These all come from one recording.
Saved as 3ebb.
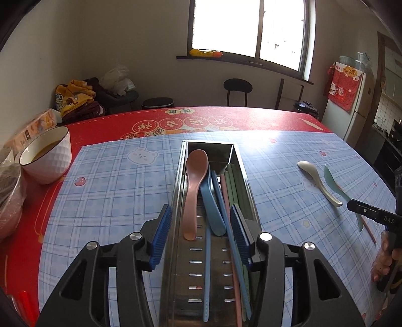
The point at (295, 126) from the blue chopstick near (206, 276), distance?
approx. 57.1cm
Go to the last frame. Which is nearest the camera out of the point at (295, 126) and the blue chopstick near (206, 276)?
the blue chopstick near (206, 276)
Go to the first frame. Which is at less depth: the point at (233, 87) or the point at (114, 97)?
the point at (114, 97)
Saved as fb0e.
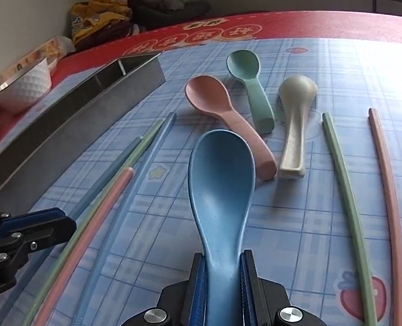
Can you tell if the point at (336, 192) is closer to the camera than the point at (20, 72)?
yes
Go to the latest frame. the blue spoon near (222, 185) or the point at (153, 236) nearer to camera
the blue spoon near (222, 185)
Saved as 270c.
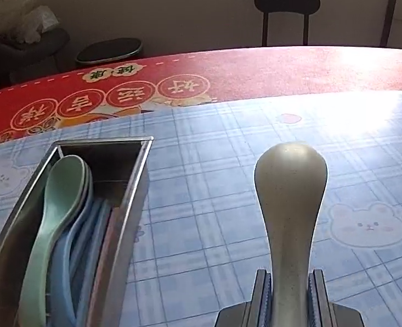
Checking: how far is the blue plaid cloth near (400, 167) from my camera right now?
approx. 28.8cm
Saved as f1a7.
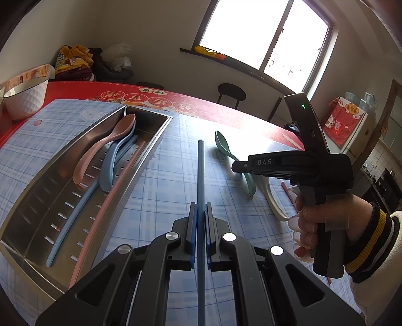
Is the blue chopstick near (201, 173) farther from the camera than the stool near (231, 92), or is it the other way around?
the stool
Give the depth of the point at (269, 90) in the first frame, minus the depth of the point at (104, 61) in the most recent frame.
60.6cm
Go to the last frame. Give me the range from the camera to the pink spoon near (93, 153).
approx. 15.4cm
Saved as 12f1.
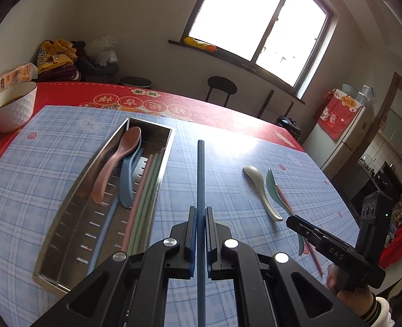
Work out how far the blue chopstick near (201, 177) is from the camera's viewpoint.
approx. 13.2cm
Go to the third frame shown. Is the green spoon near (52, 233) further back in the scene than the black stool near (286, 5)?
no
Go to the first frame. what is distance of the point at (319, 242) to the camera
approx. 15.9cm
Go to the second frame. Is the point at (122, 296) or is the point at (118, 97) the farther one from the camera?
the point at (118, 97)
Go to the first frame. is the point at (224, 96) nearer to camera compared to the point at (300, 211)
no
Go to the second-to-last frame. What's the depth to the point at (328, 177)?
approx. 10.3cm
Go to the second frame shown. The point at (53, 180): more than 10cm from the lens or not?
yes
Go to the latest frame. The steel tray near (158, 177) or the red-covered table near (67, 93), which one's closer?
the steel tray
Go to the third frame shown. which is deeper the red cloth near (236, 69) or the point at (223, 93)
the red cloth near (236, 69)
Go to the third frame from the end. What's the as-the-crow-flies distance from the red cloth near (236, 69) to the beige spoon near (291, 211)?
approx. 40.2cm
